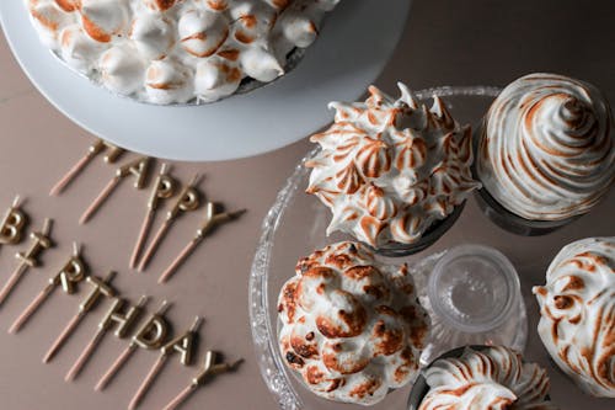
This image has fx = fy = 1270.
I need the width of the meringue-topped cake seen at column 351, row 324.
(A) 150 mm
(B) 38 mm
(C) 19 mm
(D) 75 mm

(D) 75 mm

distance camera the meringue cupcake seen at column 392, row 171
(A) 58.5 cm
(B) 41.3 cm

(A) 58.5 cm

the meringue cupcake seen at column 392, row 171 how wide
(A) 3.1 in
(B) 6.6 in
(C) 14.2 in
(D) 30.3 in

(A) 3.1 in

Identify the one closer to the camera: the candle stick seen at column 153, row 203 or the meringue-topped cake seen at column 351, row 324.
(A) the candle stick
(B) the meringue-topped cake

(B) the meringue-topped cake

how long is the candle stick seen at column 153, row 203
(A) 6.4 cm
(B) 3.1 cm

(A) 6.4 cm

